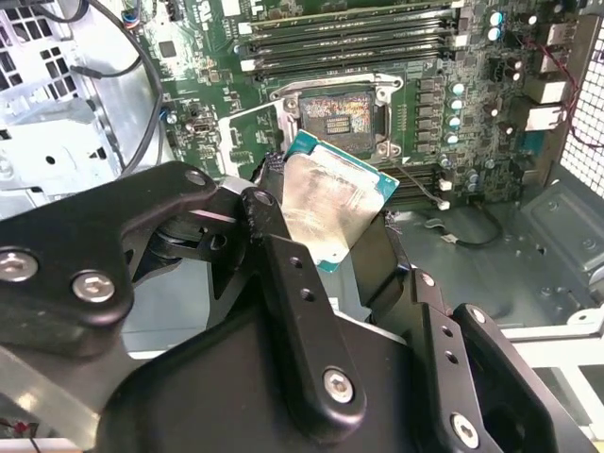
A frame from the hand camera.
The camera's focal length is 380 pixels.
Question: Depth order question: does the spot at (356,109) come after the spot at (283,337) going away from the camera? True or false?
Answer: true

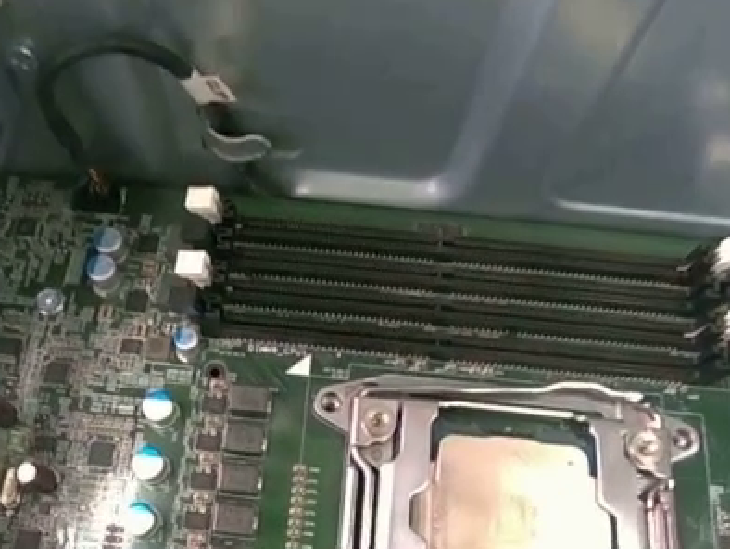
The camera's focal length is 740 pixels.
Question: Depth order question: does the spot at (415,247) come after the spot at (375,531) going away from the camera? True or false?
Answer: true

